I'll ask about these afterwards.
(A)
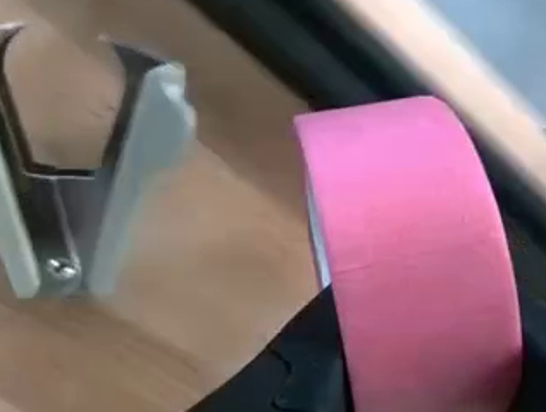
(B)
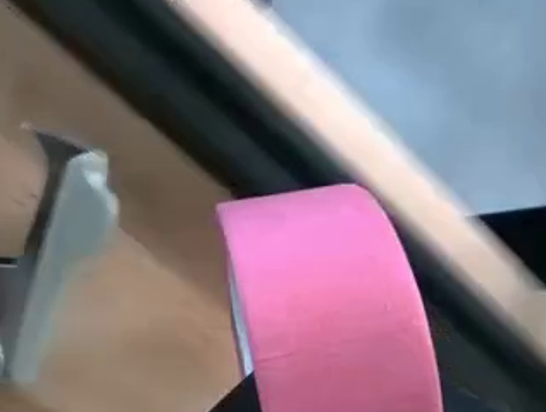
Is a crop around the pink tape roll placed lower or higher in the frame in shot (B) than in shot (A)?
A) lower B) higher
A)
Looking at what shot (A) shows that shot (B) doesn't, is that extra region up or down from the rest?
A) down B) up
A)
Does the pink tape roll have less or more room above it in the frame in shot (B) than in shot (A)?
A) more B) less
A)
